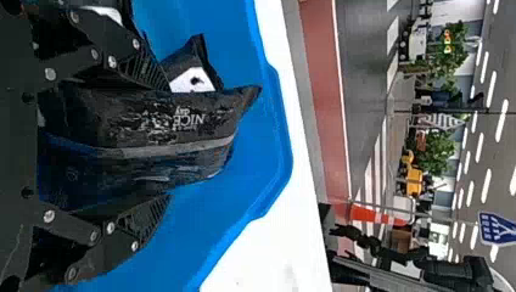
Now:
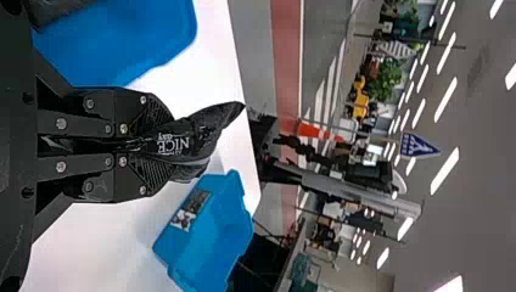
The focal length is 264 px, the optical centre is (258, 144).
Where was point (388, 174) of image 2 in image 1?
[485, 275]
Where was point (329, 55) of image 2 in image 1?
[372, 133]
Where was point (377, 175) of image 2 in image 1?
[470, 276]
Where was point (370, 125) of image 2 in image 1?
[428, 201]
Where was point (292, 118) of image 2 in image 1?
[343, 202]
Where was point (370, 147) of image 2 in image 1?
[434, 227]
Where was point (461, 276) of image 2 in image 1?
out of view
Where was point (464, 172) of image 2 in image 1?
out of view
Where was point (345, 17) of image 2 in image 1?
[382, 96]
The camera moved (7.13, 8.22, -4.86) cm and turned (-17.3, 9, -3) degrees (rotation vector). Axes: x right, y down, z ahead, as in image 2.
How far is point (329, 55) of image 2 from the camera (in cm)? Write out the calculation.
In image 1: (372, 133)
Lens distortion: small
With the camera's turn undone = (372, 133) rotated by (17.3, -9, 3) degrees = (333, 57)
Shift in x = 333 − 329 = 4 px, too small to triangulate
Depth by eye ≈ 523.1 cm
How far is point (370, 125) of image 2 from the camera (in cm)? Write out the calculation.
In image 1: (428, 201)
Lens distortion: small
With the camera's turn undone = (428, 201) rotated by (17.3, -9, 3) degrees = (370, 126)
Shift in y = 126 − 125 = 1 px, too small to triangulate
Depth by eye ≈ 1231.5 cm
